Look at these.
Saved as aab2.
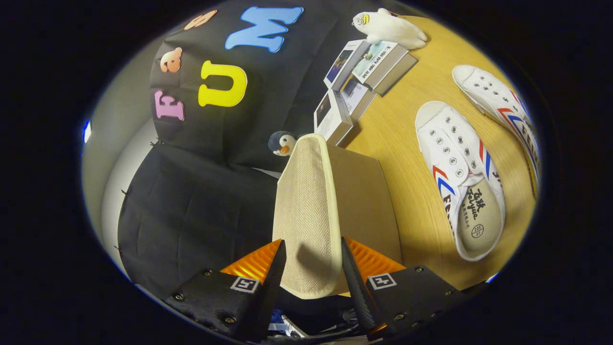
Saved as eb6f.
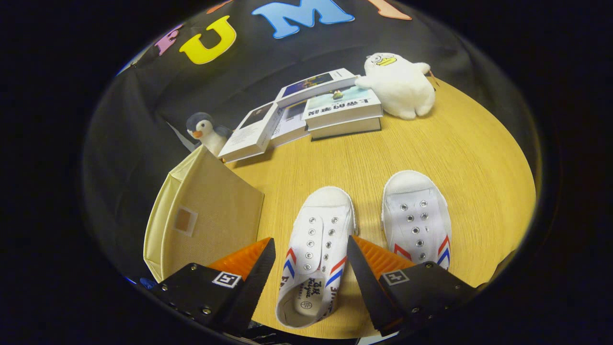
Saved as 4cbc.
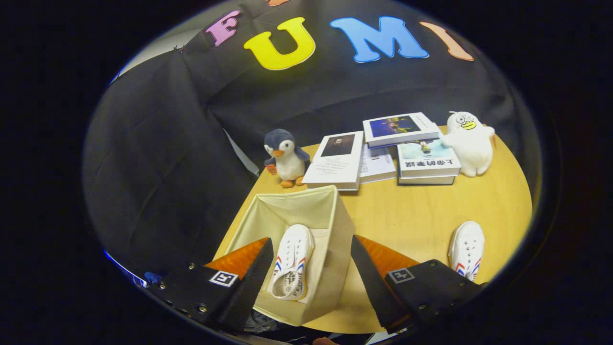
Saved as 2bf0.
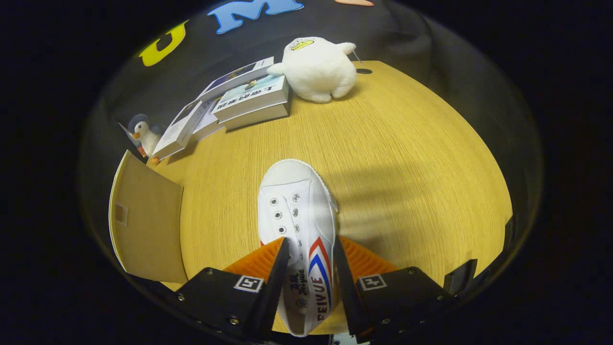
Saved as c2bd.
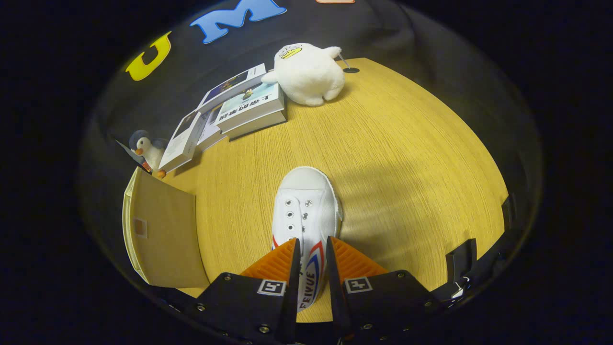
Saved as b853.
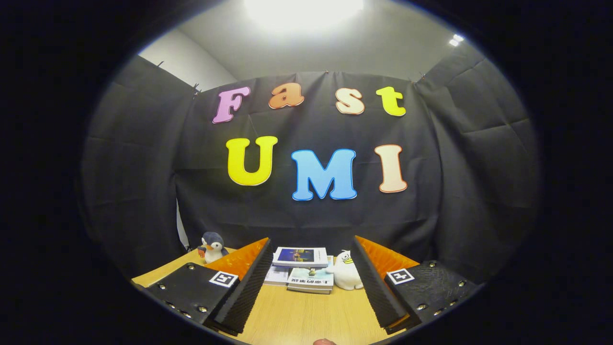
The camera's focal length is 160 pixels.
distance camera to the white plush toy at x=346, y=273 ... 471 mm
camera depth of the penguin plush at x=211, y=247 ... 515 mm
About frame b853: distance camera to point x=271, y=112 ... 933 mm
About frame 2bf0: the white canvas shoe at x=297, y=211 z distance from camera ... 154 mm
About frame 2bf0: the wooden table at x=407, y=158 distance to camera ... 205 mm
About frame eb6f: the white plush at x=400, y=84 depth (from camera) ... 225 mm
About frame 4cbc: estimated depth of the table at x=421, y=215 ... 301 mm
